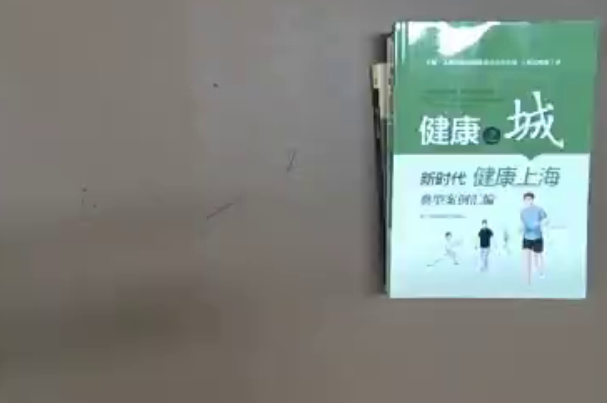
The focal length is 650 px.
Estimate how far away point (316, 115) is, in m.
0.593
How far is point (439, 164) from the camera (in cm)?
56.0
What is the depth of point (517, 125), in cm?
55.4
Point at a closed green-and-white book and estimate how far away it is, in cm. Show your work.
Location: (489, 159)
Endpoints: (486, 22), (486, 297)
Apparent size = 297 − 22 = 275 px
True size ≈ 24.0 cm
Distance = focal length × true size / apparent size = 650 × 24.0 / 275 = 56.7 cm
